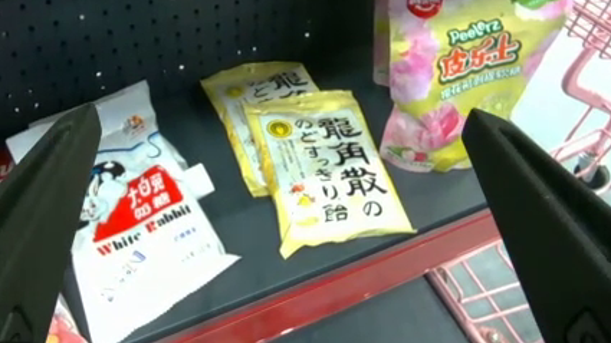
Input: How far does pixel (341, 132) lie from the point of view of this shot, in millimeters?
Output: 530
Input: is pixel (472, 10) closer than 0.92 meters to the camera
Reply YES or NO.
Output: YES
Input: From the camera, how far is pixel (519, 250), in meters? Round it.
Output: 0.11
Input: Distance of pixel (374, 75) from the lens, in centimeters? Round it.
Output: 61
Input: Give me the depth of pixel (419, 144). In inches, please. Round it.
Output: 20
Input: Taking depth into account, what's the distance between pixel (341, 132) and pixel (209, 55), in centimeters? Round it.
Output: 19
